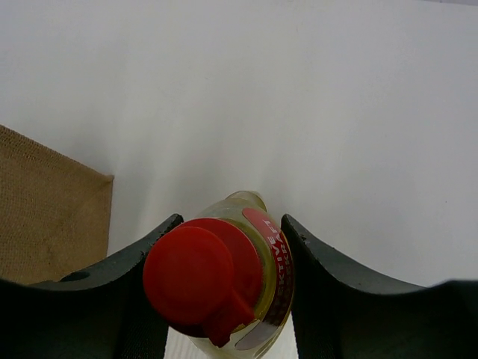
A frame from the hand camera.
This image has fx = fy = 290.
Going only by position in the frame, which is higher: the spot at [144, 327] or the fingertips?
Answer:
The fingertips
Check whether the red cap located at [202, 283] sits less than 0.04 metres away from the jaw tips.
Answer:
Nope
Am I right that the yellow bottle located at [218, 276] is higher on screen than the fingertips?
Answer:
Nope
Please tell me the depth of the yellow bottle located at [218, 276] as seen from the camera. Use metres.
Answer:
0.073
